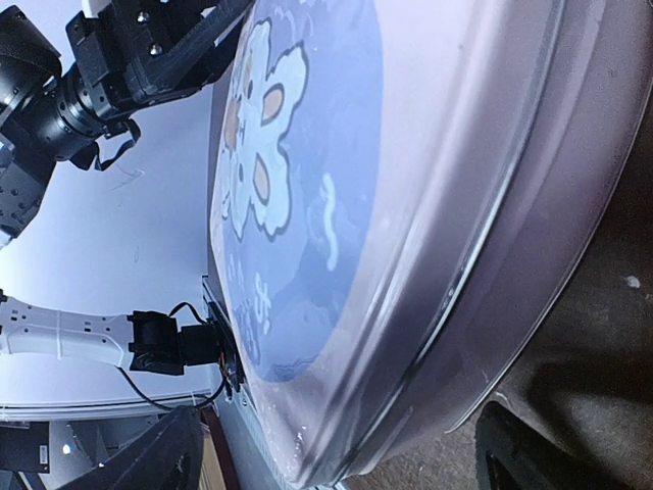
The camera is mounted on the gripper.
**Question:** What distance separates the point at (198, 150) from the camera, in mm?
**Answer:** roughly 618 mm

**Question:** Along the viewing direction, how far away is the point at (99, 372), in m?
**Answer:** roughly 0.597 m

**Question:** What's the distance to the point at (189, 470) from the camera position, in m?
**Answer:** roughly 0.083 m

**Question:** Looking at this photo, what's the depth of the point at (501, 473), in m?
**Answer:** roughly 0.075 m

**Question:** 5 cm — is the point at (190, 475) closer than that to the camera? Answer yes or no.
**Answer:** no

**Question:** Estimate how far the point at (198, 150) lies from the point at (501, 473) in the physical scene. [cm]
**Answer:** roughly 66.8 cm

